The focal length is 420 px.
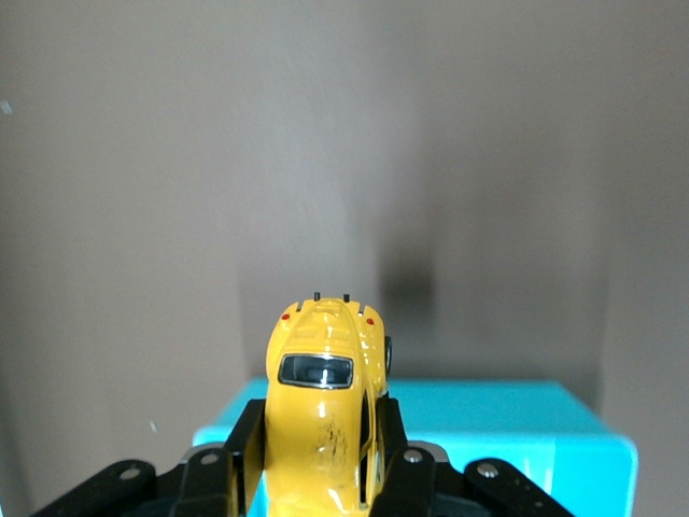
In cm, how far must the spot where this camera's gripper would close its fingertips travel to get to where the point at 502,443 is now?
16.9

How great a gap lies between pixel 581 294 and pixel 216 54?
356 mm

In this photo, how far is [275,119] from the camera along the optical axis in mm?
334

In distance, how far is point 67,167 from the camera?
1.161 feet

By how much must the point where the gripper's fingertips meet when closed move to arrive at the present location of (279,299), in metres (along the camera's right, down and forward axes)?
(-0.050, -0.030, 0.202)

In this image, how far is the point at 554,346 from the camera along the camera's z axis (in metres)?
0.36

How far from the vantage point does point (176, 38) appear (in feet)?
1.07

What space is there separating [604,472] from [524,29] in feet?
1.11

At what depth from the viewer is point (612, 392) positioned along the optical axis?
36.4 cm

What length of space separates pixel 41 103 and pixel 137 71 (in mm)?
89

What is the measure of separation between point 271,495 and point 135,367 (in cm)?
30.1

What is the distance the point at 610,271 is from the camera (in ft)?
1.12

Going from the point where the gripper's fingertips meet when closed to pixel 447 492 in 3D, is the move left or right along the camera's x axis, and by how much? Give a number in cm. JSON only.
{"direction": "right", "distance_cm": 3.6}

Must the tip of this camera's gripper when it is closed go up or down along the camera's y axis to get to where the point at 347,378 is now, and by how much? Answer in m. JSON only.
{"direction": "up", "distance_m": 0.022}

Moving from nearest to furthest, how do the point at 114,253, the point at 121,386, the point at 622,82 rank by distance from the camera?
the point at 622,82
the point at 114,253
the point at 121,386

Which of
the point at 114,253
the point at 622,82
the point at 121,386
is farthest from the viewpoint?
the point at 121,386

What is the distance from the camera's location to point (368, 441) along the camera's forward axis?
5.87 inches

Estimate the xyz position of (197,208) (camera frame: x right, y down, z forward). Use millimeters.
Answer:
(-128, -47, 354)

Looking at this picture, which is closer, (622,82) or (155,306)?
(622,82)

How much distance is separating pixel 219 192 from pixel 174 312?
0.386 feet

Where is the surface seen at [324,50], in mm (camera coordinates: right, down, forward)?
(-18, -165, 321)

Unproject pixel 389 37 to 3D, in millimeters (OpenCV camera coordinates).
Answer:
(31, -172, 316)

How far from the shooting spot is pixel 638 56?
30.7cm

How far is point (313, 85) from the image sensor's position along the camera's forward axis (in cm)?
32.7

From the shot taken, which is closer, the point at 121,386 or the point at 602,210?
the point at 602,210

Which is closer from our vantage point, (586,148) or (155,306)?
(586,148)

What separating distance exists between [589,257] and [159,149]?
366 millimetres
